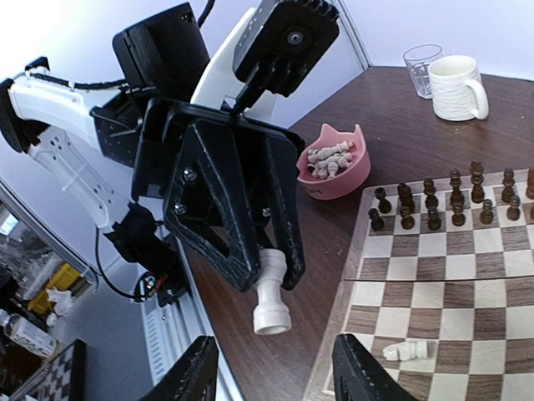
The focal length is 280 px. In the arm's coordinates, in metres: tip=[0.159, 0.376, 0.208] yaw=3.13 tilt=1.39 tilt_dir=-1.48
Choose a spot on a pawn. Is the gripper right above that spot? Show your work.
Pawn: at (377, 221)
Where the gripper would land: below the image
Error right in the image ~ 0.050 m
Error up in the image ~ 0.195 m
Image right, in the arm's axes = (cos(yaw), sin(yaw)) = (cos(3.13), sin(3.13)) = (-1.000, 0.012)
Image up, in the arm's axes = (-sin(yaw), cos(yaw)) = (-0.012, -1.000)
Move = error right * image right + error up * image up = 0.050 * (-1.000, 0.012) + 0.195 * (-0.012, -1.000) = (-0.052, -0.194) m
New position = tip + move = (0.159, 0.376) + (-0.052, -0.194) = (0.107, 0.182) m
Length of the move = sqrt((-0.052)**2 + (-0.194)**2) = 0.201 m
Lined up (within 0.02 m)? 0.201 >= 0.02, so no
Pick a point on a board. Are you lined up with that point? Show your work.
Board: at (453, 287)
Where the gripper would land: below the image
Error right in the image ~ 0.094 m
Error up in the image ~ 0.084 m
Image right, in the arm's axes = (cos(yaw), sin(yaw)) = (cos(3.13), sin(3.13)) = (-1.000, 0.012)
Image up, in the arm's axes = (-sin(yaw), cos(yaw)) = (-0.012, -1.000)
Move = error right * image right + error up * image up = 0.094 * (-1.000, 0.012) + 0.084 * (-0.012, -1.000) = (-0.095, -0.083) m
New position = tip + move = (0.159, 0.376) + (-0.095, -0.083) = (0.064, 0.293) m
Length of the move = sqrt((-0.095)**2 + (-0.083)**2) = 0.126 m
Lined up (within 0.02 m)? 0.126 >= 0.02, so no
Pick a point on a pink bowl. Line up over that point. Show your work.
Pink bowl: at (330, 188)
Where the gripper would land: below the image
Error right in the image ~ 0.007 m
Error up in the image ~ 0.305 m
Image right, in the arm's axes = (cos(yaw), sin(yaw)) = (cos(3.13), sin(3.13)) = (-1.000, 0.012)
Image up, in the arm's axes = (-sin(yaw), cos(yaw)) = (-0.012, -1.000)
Move = error right * image right + error up * image up = 0.007 * (-1.000, 0.012) + 0.305 * (-0.012, -1.000) = (-0.011, -0.305) m
New position = tip + move = (0.159, 0.376) + (-0.011, -0.305) = (0.148, 0.071) m
Length of the move = sqrt((-0.011)**2 + (-0.305)**2) = 0.305 m
Lined up before moving (within 0.02 m)? 0.305 >= 0.02, so no
